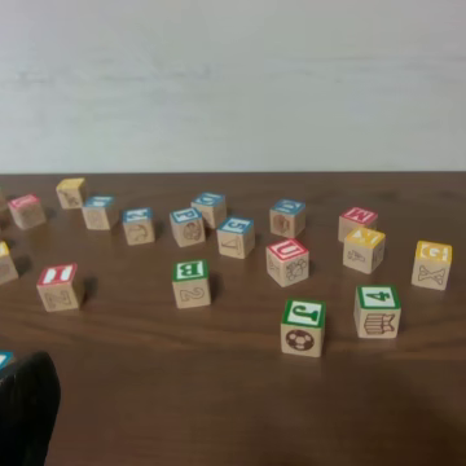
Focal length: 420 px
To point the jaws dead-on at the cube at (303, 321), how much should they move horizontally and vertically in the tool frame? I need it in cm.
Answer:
3.1 centimeters right, 11.8 centimeters down
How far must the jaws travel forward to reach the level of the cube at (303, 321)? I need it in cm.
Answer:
Approx. 18.2 centimeters
